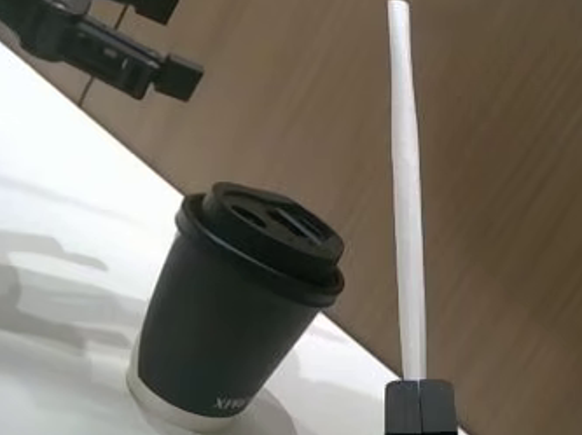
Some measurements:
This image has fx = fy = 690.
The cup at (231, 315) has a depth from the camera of 31 centimetres.
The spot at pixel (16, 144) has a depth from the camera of 57 centimetres.
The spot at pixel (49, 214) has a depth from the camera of 48 centimetres.
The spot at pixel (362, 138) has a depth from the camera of 56 centimetres.
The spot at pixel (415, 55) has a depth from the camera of 53 centimetres.
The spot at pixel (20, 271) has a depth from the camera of 40 centimetres.
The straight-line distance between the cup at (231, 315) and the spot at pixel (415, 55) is 31 centimetres.
